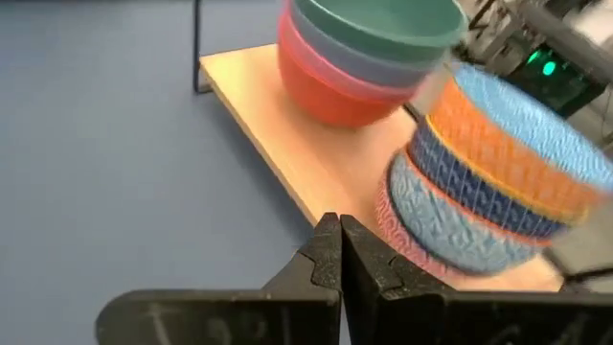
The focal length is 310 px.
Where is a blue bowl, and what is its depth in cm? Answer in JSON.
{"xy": [458, 239], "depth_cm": 20.3}
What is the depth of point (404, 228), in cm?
22.9
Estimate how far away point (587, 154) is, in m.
0.209
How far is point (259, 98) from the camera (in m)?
0.327
